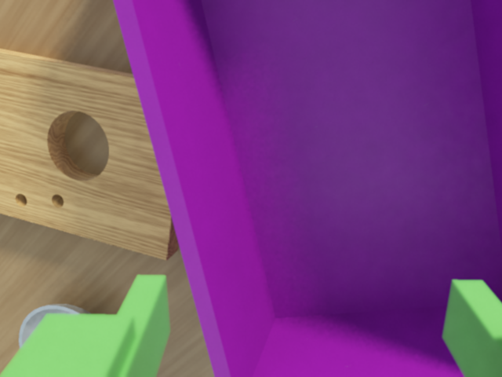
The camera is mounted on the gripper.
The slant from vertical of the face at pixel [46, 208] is 90 deg.
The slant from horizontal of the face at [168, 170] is 0 deg.
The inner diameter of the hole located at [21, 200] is 1 centimeter.
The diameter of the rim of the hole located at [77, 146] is 5 centimeters.
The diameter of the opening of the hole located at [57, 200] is 1 centimeter.
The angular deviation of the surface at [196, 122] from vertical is 0 deg.
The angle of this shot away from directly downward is 21 deg.
